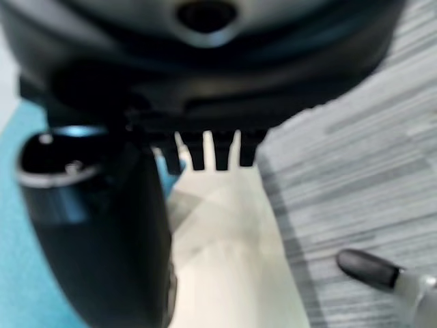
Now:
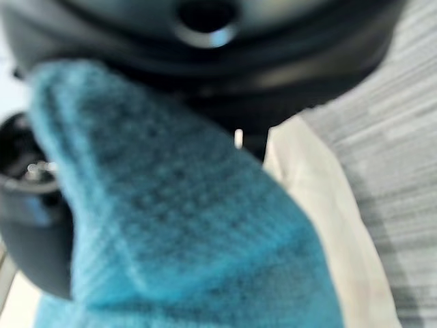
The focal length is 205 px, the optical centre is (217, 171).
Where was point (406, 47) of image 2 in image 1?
hidden
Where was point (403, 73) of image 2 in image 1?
hidden
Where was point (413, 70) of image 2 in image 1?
hidden
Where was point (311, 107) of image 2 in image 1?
on the gripper
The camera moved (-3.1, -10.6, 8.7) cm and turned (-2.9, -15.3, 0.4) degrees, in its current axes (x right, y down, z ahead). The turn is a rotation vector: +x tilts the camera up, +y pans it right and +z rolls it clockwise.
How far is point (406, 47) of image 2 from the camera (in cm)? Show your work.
Same point in image 1: hidden, so can't triangulate
Estimated depth: about 57.0 cm
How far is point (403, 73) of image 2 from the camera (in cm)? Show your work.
Same point in image 1: hidden, so can't triangulate
Estimated depth: about 55.6 cm
